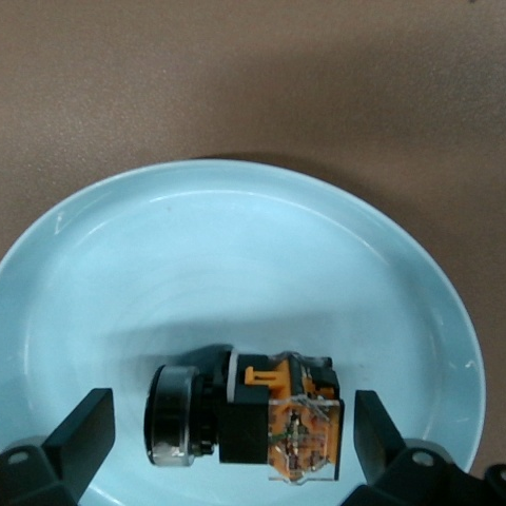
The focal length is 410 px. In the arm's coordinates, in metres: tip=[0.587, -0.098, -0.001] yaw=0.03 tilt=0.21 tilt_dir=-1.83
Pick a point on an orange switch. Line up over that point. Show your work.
Orange switch: pixel (267, 422)
Going straight down, the gripper lands at: (233, 412)
Offset right in the image: about 0.015 m
Offset up in the image: about 0.018 m, after correcting for the viewing angle (in raw pixels, the point is below the landing spot)
Image right, in the arm's axes = (cos(yaw), sin(yaw)) = (cos(0.03), sin(0.03)) = (1.000, 0.030)
Image up, in the arm's axes = (-sin(yaw), cos(yaw)) = (-0.030, 1.000)
Move = offset right * image right + offset up * image up = 0.015 * (1.000, 0.030) + 0.018 * (-0.030, 1.000) = (0.014, 0.018) m
Goal = tip + move = (0.587, -0.098) + (0.014, 0.018) = (0.601, -0.080) m
Distance to move = sqrt(0.014^2 + 0.018^2) = 0.023 m
Already lined up (within 0.02 m)? 0.023 >= 0.02, so no
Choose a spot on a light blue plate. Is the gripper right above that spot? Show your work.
Light blue plate: pixel (235, 244)
Going straight down, the gripper lands at: (233, 412)
Offset right in the image: about 0.004 m
Offset up in the image: about 0.071 m
Image right, in the arm's axes = (cos(yaw), sin(yaw)) = (cos(0.03), sin(0.03)) = (1.000, 0.030)
Image up, in the arm's axes = (-sin(yaw), cos(yaw)) = (-0.030, 1.000)
Move = offset right * image right + offset up * image up = 0.004 * (1.000, 0.030) + 0.071 * (-0.030, 1.000) = (0.002, 0.071) m
Goal = tip + move = (0.587, -0.098) + (0.002, 0.071) = (0.589, -0.027) m
Distance to move = sqrt(0.002^2 + 0.071^2) = 0.071 m
Lined up (within 0.02 m)? 0.071 >= 0.02, so no
